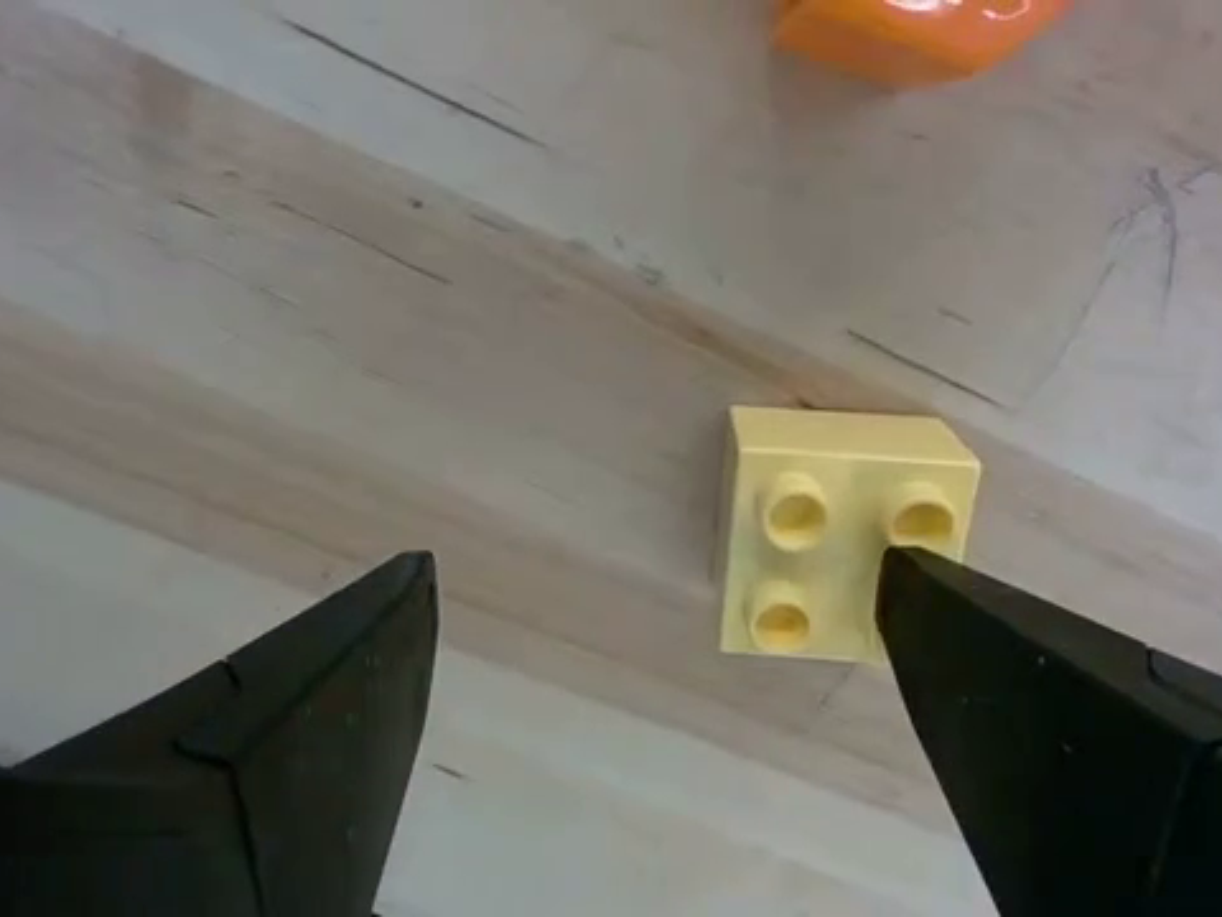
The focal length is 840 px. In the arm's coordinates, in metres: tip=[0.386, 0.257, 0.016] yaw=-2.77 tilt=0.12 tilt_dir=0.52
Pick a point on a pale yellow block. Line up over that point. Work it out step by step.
Pale yellow block: at (841, 533)
Going straight down, the gripper lands at: (688, 522)
Error right in the image ≈ 0.020 m
Error up in the image ≈ 0.008 m
Image right, in the arm's axes = (cos(yaw), sin(yaw)) = (cos(-2.77), sin(-2.77)) = (-0.932, -0.363)
Image up, in the arm's axes = (-sin(yaw), cos(yaw)) = (0.363, -0.932)
Move = error right * image right + error up * image up = 0.020 * (-0.932, -0.363) + 0.008 * (0.363, -0.932) = (-0.016, -0.015) m
Goal = tip + move = (0.386, 0.257) + (-0.016, -0.015) = (0.370, 0.242) m
Distance to move = sqrt((-0.016)^2 + (-0.015)^2) = 0.022 m
Lined up already (within 0.02 m)? 0.022 >= 0.02, so no
